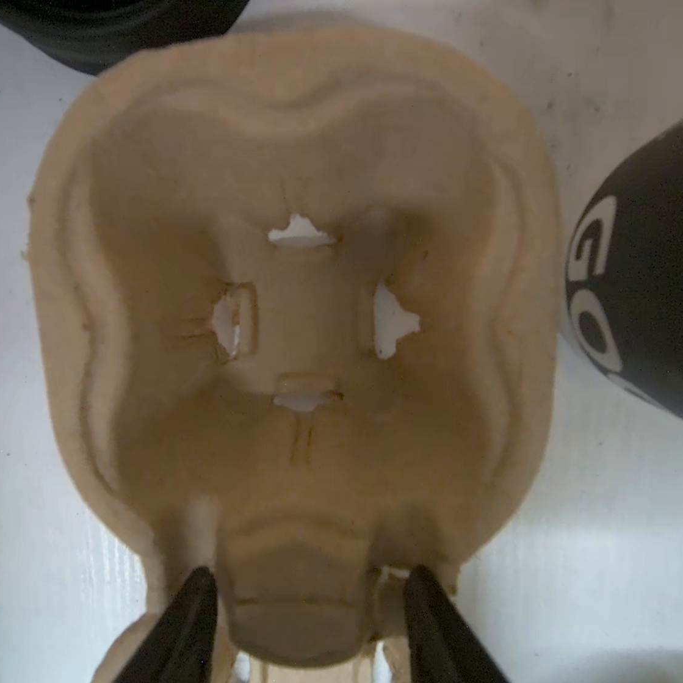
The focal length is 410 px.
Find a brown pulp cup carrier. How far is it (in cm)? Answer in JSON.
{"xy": [290, 189], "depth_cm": 9.9}
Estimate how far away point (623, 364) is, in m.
0.092
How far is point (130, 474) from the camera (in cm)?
9.3
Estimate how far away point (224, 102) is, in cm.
7.9
